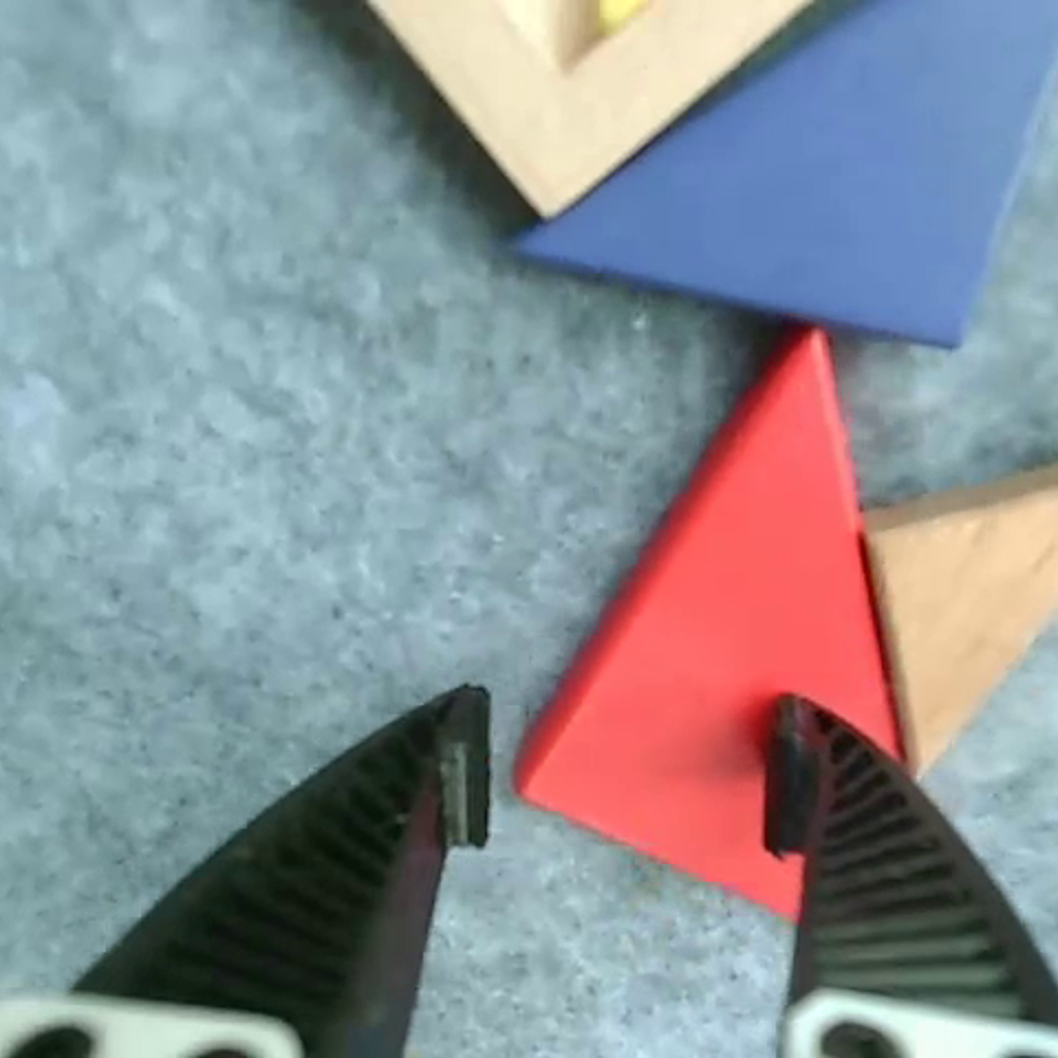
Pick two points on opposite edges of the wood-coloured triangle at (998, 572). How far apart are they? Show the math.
Actual span ≈ 2.3 cm
Opposite edges: (909, 500), (1052, 617)
Span in the image = √((1052 − 909)² + (617 − 500)²) = 185 px
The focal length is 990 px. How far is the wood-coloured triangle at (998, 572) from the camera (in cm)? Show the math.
Depth = focal length × actual span ÷ span in the image = 990 × 2.3 ÷ 185 = 12.3 cm
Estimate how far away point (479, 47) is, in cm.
9.8
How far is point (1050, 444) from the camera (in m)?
0.121
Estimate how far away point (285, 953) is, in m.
0.083
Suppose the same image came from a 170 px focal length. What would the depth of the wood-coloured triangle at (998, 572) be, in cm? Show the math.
Depth = focal length × actual span ÷ span in the image = 170 × 2.3 ÷ 185 = 2.1 cm
